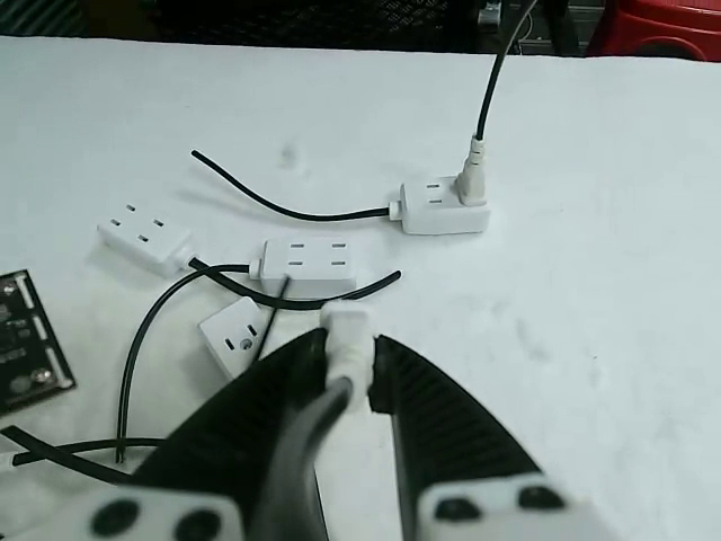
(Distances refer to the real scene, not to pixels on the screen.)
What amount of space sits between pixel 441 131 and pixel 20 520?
0.310 metres

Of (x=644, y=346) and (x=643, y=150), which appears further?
(x=643, y=150)

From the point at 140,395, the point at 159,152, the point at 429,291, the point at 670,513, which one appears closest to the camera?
the point at 670,513

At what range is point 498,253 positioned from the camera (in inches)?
11.11

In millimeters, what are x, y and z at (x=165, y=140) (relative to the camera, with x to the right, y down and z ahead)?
(-130, -84, 353)

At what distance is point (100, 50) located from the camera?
1.403 feet

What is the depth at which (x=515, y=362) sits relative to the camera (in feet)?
0.801

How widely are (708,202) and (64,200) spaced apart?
39.0 centimetres

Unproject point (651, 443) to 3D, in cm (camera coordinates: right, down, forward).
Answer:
(12.7, 7.7, 21.9)

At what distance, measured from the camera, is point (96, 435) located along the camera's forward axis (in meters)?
0.235

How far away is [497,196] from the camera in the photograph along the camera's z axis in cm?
30.7

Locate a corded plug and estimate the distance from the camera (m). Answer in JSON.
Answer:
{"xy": [471, 180], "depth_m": 0.271}

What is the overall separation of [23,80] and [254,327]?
32.7cm

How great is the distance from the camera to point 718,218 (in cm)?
29.1

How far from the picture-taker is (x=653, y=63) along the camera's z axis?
0.379 m

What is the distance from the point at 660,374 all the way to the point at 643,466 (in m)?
0.045

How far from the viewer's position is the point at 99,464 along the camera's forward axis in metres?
0.220

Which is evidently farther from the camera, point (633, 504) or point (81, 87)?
point (81, 87)
